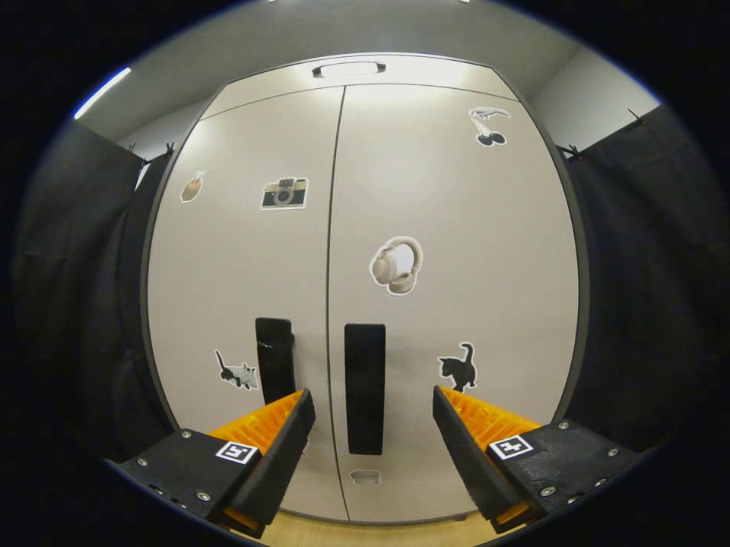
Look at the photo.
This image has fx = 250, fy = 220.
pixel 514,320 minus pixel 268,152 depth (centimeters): -4.4
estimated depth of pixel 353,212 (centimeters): 22.5
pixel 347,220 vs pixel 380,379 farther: pixel 347,220
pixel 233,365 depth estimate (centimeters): 21.4
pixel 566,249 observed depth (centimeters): 19.8
